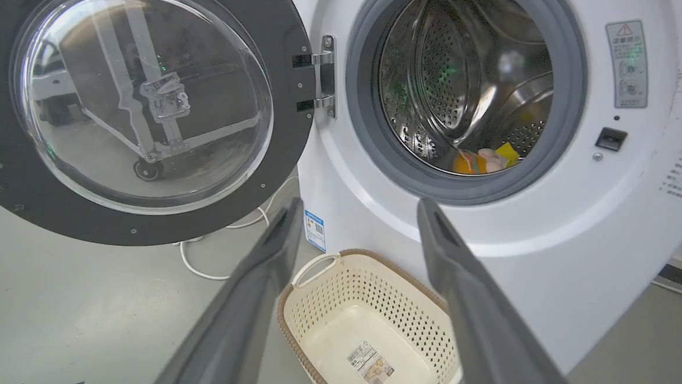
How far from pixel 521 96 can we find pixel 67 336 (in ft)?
3.77

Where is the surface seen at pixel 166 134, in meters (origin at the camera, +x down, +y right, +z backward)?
(-0.073, -0.222, -0.371)

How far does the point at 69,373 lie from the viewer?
1.823 feet

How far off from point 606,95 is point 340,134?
399 mm

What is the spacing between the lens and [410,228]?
53.1cm

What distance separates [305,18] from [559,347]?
0.65m

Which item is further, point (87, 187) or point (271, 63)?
point (271, 63)

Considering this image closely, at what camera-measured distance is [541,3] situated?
0.27 meters

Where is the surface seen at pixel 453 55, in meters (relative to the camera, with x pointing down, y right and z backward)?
(-0.342, 0.281, -0.701)

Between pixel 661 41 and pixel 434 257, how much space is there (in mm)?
326

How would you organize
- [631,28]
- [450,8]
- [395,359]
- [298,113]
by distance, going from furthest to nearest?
[450,8] → [395,359] → [298,113] → [631,28]

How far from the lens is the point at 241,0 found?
38.0 centimetres

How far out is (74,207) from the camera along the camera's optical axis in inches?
15.25

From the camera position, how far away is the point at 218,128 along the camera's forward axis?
1.292ft

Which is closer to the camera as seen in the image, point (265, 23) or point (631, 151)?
point (631, 151)

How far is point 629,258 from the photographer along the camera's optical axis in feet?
0.97

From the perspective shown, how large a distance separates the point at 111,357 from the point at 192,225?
369 mm

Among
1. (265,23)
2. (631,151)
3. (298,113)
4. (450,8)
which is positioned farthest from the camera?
(450,8)

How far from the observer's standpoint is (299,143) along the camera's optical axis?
53.0 cm

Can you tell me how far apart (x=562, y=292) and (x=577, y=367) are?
32.5 cm

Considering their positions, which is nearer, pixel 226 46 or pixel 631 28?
pixel 631 28

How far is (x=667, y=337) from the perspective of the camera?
56.4 cm

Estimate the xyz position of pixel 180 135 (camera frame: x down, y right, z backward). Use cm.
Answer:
(-7.3, -20.8, -37.7)
